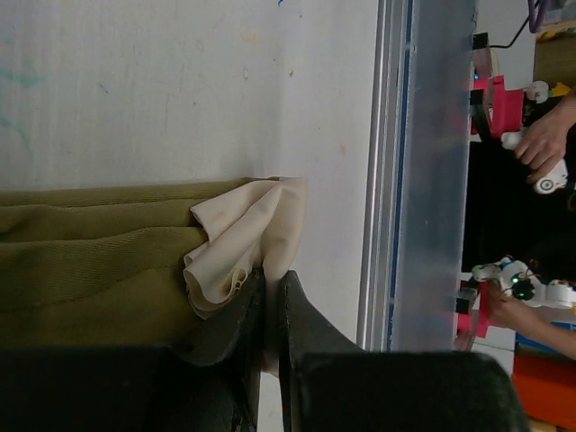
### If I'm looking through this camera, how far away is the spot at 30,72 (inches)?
3.1

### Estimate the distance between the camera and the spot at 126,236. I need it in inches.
3.8

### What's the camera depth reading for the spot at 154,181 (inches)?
4.3

